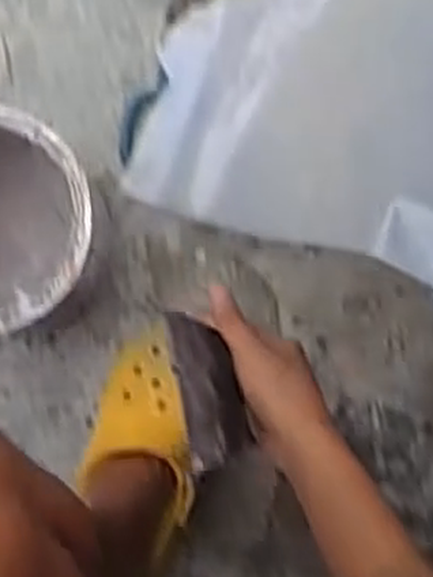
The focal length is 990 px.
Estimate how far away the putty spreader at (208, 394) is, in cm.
68.5
